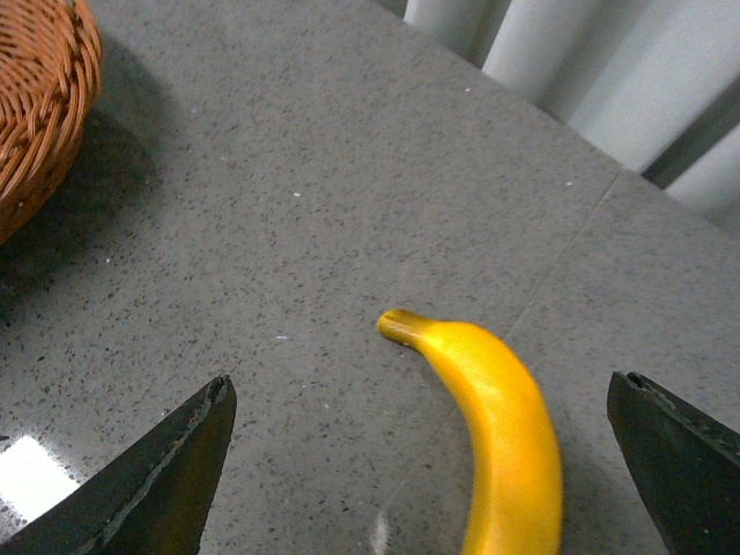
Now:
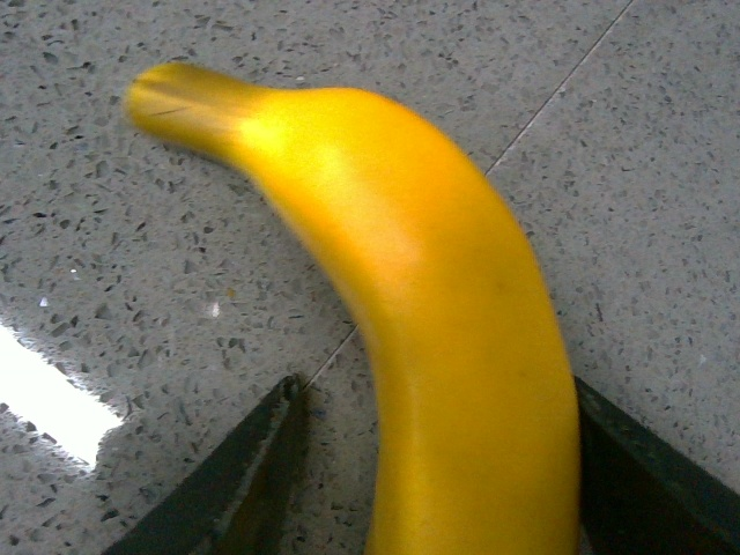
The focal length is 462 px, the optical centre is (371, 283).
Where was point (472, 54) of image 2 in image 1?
[482, 294]
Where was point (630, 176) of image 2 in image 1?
[574, 342]
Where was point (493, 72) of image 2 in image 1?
[493, 300]
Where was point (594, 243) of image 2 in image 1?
[559, 378]
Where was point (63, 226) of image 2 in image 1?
[320, 386]
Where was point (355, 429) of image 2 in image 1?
[447, 473]
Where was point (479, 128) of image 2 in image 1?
[490, 328]
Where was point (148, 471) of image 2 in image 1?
[359, 491]
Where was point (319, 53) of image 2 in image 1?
[414, 304]
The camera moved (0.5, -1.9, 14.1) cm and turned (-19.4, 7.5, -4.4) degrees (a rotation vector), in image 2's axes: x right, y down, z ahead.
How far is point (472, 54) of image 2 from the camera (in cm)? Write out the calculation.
Same point in image 1: (482, 294)
Lens distortion: small
Without the rotation = (482, 294) rotated by (19.4, -7.5, 4.4) degrees = (428, 141)
Shift in y = 141 − 54 = 87 px
Pixels from centre = 141 − 283 = -142 px
Depth = (focal length × move down − pixels from centre × move ahead) ÷ shift = (462 × (-1.9) − (-142) × 14.1) ÷ 87 = (-877.8 − (-2002.2)) ÷ 87 = 1124.4 ÷ 87 = 12.9 cm
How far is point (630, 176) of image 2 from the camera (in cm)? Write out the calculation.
Same point in image 1: (574, 342)
Lens distortion: small
Without the rotation = (574, 342) rotated by (19.4, -7.5, 4.4) degrees = (508, 197)
Shift in x = 508 − 630 = -122 px
Pixels from centre = 508 − 371 = 137 px
Depth = (focal length × move right − pixels from centre × move ahead) ÷ shift = (462 × 0.5 − 137 × 14.1) ÷ (-122) = (231 − 1931.7) ÷ (-122) = -1700.7 ÷ (-122) = 13.9 cm
